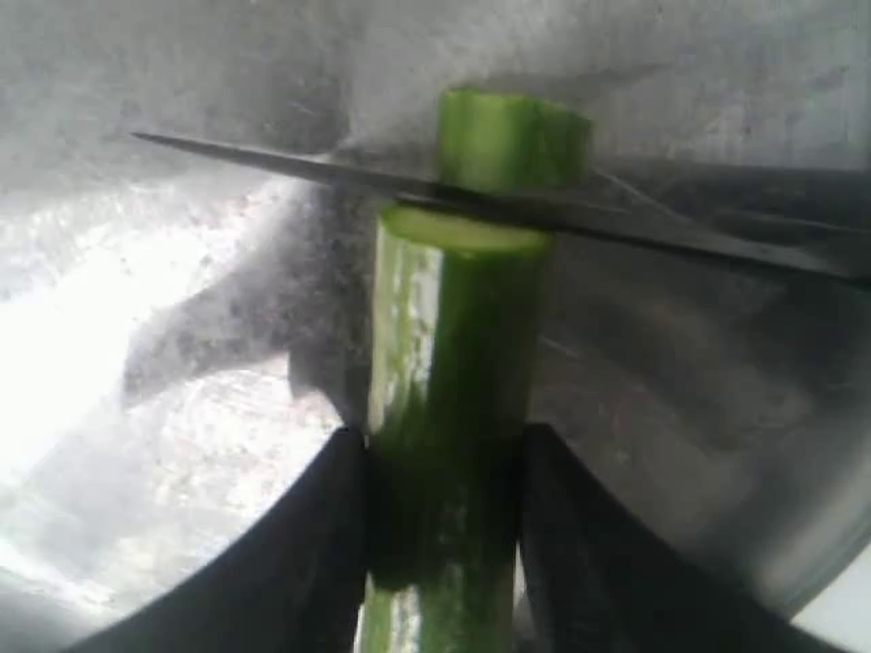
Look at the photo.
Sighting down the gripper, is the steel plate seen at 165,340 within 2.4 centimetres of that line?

Nope

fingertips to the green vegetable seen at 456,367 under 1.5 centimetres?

Nope

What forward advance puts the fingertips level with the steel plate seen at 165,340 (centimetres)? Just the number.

1.7

